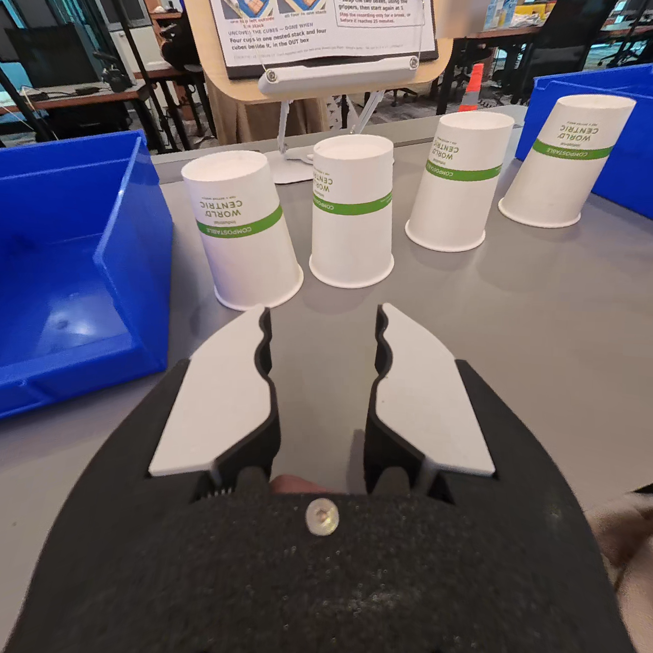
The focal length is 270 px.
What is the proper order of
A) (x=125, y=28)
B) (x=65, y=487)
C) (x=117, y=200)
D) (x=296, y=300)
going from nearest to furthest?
(x=65, y=487) → (x=117, y=200) → (x=296, y=300) → (x=125, y=28)

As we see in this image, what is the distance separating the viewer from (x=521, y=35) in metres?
2.043

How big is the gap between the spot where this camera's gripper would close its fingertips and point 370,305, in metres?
0.115

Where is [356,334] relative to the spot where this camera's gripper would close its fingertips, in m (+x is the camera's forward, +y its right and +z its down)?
(0.085, 0.027, 0.016)

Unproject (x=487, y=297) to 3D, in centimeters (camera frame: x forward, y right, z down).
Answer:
(24.9, 14.6, -2.6)

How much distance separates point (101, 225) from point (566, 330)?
1.701 feet

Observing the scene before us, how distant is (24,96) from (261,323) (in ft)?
8.744

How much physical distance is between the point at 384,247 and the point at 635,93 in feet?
1.855

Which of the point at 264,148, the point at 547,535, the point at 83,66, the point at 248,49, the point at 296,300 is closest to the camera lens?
the point at 547,535

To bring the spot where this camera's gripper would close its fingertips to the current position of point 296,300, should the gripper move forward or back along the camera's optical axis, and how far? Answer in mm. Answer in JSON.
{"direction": "forward", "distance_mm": 117}

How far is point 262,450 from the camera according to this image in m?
0.071

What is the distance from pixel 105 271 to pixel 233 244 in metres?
0.088

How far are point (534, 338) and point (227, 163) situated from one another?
27.0 centimetres

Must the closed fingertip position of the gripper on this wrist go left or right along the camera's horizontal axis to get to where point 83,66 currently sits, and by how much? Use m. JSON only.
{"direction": "left", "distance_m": 1.785}

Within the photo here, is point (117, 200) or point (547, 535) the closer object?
point (547, 535)

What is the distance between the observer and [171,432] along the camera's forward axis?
6.8cm

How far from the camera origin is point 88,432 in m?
0.183

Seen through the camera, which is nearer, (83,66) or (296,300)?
(296,300)

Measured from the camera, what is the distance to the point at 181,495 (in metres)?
0.056

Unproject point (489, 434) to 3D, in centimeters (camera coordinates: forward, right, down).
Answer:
(6.8, 4.0, 2.7)

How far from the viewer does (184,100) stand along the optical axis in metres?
2.951

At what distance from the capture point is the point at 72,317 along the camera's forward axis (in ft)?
0.845

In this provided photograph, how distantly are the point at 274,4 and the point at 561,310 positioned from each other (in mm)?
455

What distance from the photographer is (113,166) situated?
32.0cm

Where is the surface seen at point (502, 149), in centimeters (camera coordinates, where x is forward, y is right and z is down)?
(24.1, 15.4, -15.6)

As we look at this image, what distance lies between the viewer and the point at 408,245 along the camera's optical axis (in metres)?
0.312
